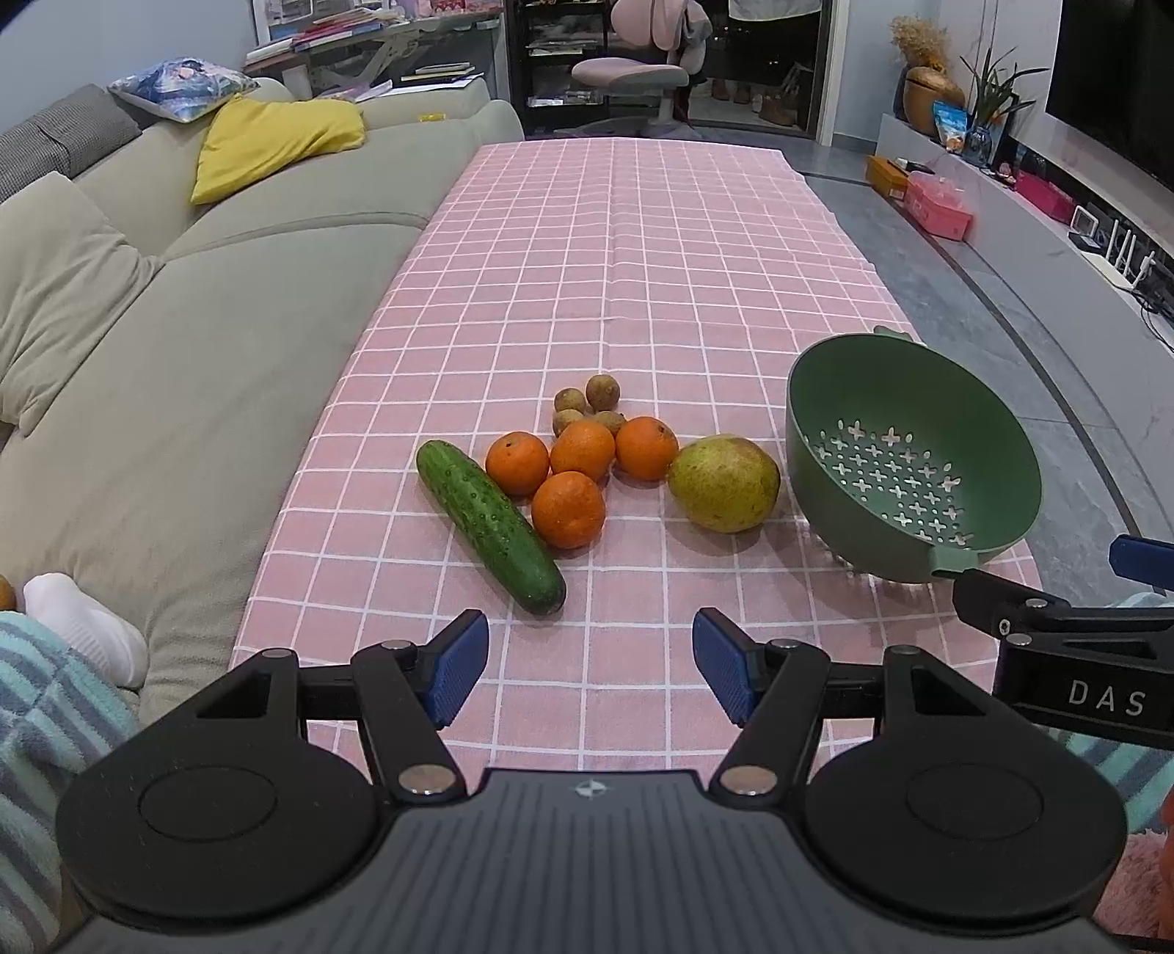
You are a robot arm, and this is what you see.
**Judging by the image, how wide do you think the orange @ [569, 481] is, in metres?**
0.046 m

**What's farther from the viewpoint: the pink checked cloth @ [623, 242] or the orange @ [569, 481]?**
the pink checked cloth

